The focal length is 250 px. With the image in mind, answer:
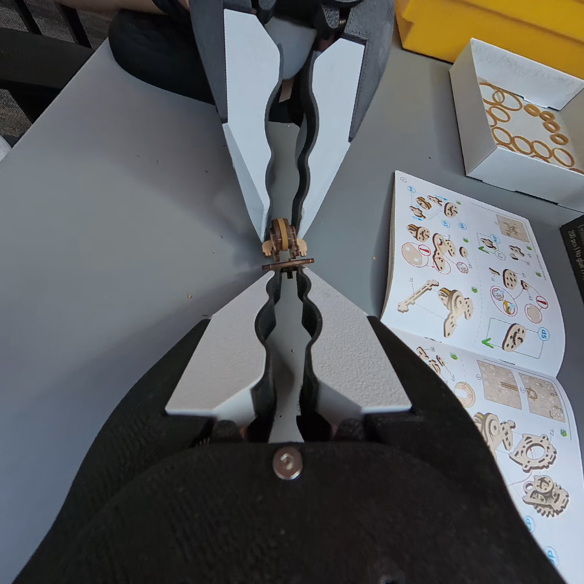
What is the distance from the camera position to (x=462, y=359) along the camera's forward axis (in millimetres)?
169

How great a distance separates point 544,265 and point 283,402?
0.25 metres

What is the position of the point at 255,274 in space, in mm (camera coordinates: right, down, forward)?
(-25, -12, 166)

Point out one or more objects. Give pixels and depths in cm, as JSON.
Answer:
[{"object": "yellow box", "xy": [474, 28], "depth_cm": 28.8}, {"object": "black box", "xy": [573, 252], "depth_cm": 23.0}]

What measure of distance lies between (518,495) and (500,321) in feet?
0.35

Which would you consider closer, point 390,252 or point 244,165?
point 244,165

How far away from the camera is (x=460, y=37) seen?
29.6cm

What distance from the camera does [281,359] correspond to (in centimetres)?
14.9

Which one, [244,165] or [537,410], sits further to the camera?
[537,410]

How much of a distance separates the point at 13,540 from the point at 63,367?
0.226 feet

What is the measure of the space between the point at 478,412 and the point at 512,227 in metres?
0.18

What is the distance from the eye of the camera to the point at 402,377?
0.07 m

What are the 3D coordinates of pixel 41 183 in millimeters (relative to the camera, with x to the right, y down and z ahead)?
(-162, -70, 158)

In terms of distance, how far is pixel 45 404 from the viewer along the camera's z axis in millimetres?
120

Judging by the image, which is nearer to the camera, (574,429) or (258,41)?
(258,41)

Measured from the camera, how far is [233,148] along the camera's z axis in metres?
0.13

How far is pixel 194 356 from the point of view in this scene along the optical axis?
3.13 inches

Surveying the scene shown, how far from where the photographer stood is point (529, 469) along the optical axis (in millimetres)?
150
